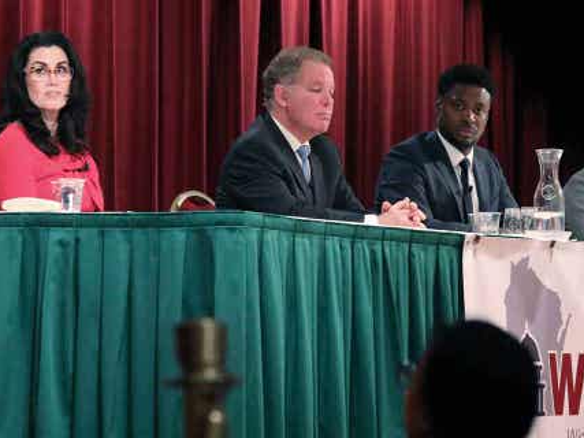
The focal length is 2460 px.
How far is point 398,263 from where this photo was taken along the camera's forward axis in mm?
6464

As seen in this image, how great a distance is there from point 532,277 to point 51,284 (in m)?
1.91

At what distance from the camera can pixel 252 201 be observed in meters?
7.56

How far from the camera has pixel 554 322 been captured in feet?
23.2

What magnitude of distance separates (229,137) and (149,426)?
19.4 ft

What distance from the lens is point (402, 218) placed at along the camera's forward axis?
6.89 meters

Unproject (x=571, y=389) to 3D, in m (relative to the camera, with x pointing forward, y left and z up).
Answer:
(7.09, -0.81, -0.49)

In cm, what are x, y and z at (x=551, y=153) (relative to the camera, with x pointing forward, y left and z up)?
(796, -84, 21)

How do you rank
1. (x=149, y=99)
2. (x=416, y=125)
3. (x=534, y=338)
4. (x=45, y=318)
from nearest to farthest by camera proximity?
(x=45, y=318)
(x=534, y=338)
(x=149, y=99)
(x=416, y=125)

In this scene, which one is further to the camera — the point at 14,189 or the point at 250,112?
the point at 250,112

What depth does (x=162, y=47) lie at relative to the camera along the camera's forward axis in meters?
11.0

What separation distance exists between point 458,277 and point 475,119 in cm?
261

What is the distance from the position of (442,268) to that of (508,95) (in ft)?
26.8

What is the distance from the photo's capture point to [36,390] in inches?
220

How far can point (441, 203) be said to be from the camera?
9.08 meters

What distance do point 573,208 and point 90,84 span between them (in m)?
2.19

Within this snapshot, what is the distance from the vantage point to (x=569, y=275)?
728cm

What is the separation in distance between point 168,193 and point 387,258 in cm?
475

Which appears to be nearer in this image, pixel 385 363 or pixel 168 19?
pixel 385 363

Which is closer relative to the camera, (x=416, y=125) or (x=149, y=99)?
(x=149, y=99)

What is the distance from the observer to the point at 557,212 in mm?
7737

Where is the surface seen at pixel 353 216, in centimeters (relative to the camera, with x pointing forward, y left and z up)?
(728, -18, 1)

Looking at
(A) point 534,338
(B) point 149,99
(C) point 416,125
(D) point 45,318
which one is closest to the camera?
(D) point 45,318
